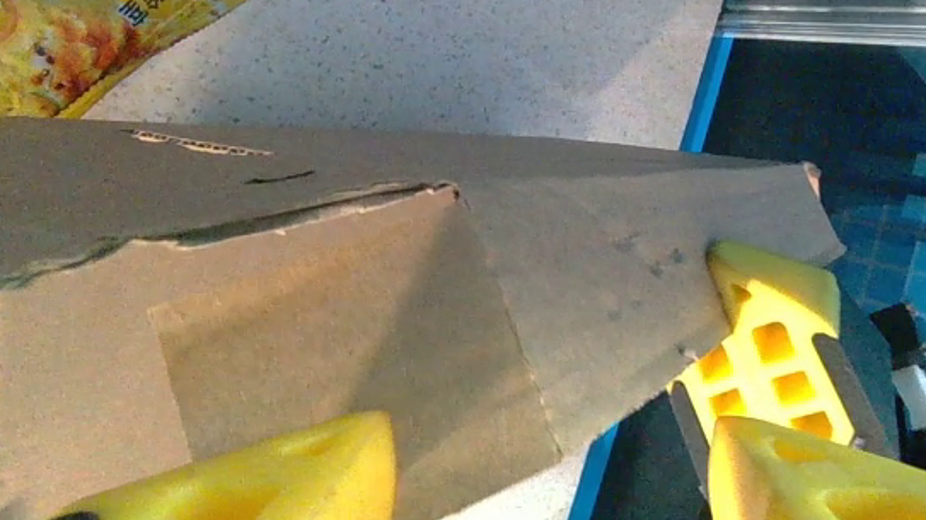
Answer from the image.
Query: In a left-to-right scan of the image, is the snack packet at [92, 0] met before or after the midpoint?
Result: Before.
Query: To put the snack packet at [92, 0] at the image centre by turning the camera, should the camera turn right or left?
Result: Left.
